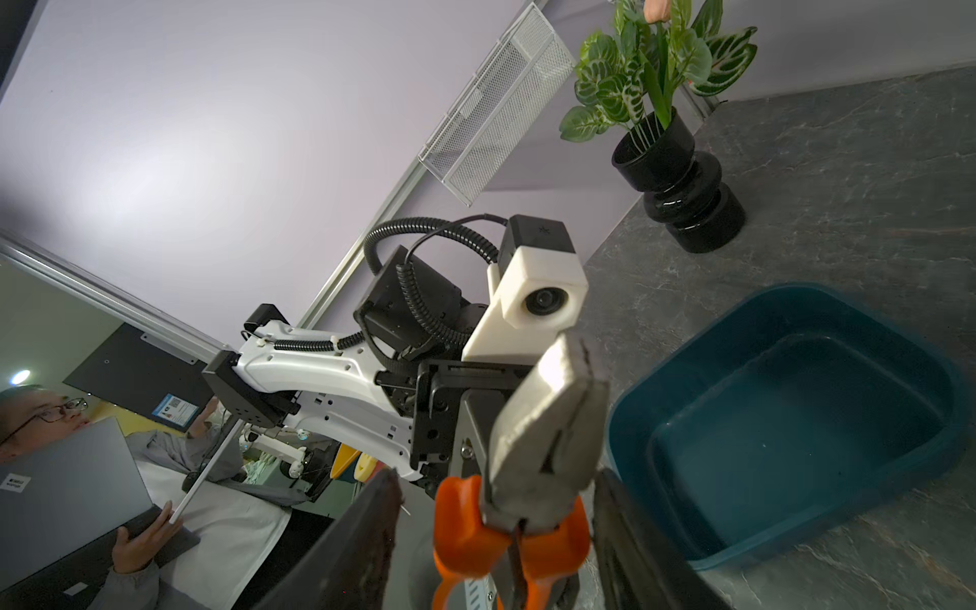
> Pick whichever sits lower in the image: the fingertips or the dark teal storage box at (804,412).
The fingertips
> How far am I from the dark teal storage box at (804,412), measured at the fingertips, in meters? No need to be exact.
Around 0.35m
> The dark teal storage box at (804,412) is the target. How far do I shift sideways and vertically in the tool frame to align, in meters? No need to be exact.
Right: 0.28m; down: 0.14m
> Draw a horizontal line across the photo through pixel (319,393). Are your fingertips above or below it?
Below
